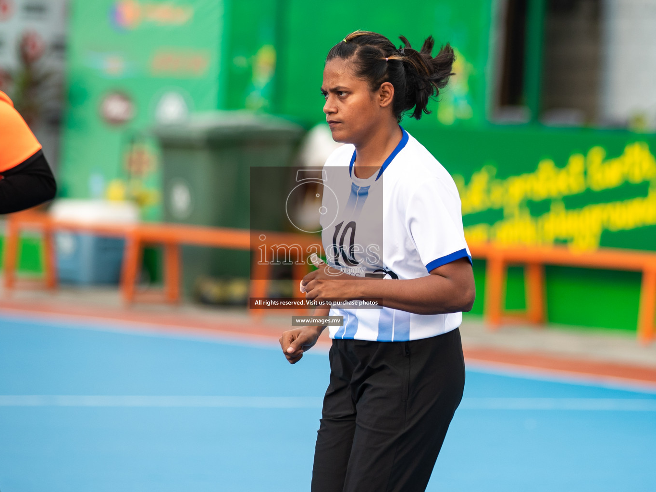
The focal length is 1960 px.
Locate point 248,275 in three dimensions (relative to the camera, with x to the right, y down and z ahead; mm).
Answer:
(-871, 317, 21370)

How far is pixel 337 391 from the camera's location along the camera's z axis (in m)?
5.54

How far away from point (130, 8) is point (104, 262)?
3.44 metres

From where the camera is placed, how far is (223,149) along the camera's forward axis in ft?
68.4

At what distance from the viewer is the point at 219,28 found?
76.1 feet

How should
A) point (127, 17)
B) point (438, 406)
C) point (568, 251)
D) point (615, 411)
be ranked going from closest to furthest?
point (438, 406), point (615, 411), point (568, 251), point (127, 17)

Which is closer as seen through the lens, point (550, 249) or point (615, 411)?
point (615, 411)

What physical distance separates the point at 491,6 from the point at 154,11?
186 inches

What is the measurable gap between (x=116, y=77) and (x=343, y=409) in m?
19.6

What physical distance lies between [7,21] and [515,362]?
11699mm

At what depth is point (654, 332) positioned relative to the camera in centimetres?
1786

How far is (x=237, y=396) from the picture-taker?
43.4ft

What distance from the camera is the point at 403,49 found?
542cm

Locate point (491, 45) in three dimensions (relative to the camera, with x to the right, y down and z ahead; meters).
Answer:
(1.80, -2.20, 21.54)

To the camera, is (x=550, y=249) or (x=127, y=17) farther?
(x=127, y=17)

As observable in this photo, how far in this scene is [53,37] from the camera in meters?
26.0

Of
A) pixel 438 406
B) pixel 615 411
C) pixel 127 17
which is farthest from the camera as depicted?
pixel 127 17

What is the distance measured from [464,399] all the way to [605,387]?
141cm

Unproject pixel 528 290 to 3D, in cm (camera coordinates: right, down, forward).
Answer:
(202, 45, 1972)

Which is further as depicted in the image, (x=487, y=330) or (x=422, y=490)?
(x=487, y=330)

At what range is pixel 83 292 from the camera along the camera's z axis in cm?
2237

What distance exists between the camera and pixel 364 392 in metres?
5.31

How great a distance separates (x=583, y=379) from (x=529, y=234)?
4.78 m
